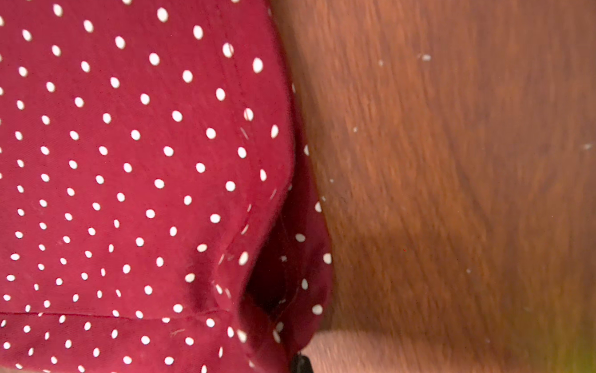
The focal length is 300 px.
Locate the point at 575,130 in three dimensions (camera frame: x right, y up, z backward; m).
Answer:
(0.066, 0.012, -0.072)

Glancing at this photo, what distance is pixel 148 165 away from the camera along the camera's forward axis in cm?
10.5

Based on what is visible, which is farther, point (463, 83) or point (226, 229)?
point (226, 229)

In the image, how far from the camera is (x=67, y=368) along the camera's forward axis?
14.4 centimetres

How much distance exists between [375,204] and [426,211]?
14mm

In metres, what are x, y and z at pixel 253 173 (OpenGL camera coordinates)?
(-0.014, 0.003, -0.093)

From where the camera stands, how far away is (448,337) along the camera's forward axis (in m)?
0.092

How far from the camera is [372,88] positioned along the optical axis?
81 millimetres

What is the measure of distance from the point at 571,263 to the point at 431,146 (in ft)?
0.156

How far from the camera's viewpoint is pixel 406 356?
97 mm

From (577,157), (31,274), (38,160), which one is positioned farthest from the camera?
(31,274)

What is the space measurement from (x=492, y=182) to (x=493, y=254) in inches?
0.77

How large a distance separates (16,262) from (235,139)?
0.134 m

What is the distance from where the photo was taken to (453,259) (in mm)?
86

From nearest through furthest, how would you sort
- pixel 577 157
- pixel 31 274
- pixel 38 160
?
pixel 577 157 → pixel 38 160 → pixel 31 274

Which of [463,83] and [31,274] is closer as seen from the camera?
[463,83]

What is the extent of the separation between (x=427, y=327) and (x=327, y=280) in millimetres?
35

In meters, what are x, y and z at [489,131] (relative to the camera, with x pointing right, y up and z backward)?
(0.048, 0.013, -0.076)

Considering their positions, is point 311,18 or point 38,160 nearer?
point 311,18

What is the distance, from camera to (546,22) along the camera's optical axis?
0.069 metres

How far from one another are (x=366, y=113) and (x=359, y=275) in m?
0.047

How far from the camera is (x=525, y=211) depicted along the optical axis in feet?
0.258

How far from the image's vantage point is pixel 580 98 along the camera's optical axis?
0.231 feet
